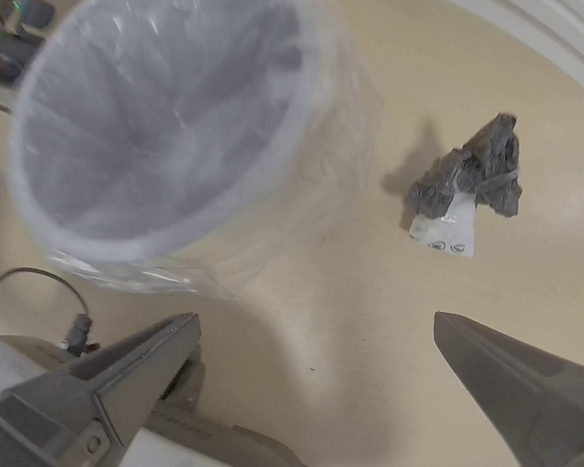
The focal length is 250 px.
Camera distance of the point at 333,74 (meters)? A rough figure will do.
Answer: 0.12 m
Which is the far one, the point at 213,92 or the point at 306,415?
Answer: the point at 306,415
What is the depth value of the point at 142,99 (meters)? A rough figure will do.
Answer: 0.20 m
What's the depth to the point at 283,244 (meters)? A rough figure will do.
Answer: 0.36 m
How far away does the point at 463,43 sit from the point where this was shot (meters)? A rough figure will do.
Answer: 0.36 m
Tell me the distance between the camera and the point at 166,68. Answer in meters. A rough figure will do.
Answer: 0.18 m
